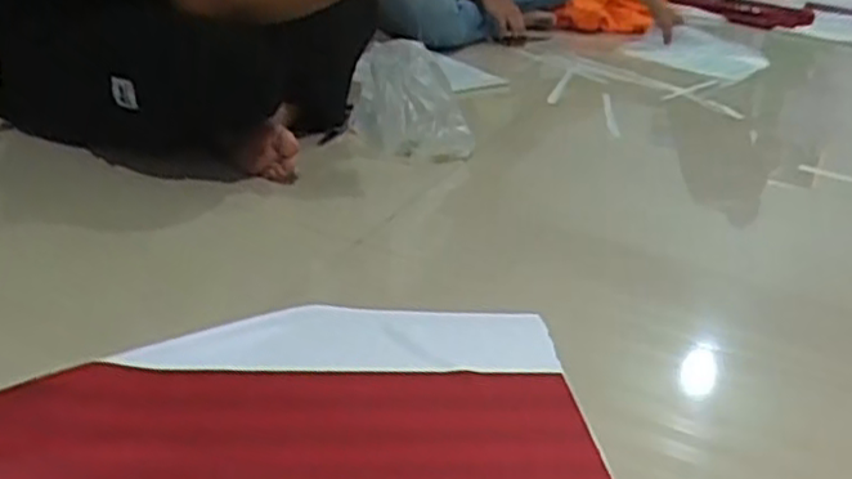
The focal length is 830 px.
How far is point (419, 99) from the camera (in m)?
1.23
